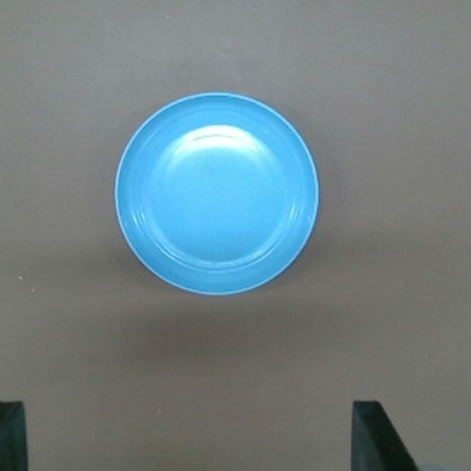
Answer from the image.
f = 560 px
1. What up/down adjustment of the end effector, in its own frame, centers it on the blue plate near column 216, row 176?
Looks like 5.6 cm up.
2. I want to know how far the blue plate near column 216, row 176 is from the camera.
Somewhere near 55.2 cm.
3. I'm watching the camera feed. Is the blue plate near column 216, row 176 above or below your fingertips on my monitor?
The blue plate near column 216, row 176 appears above the fingertips in the image.
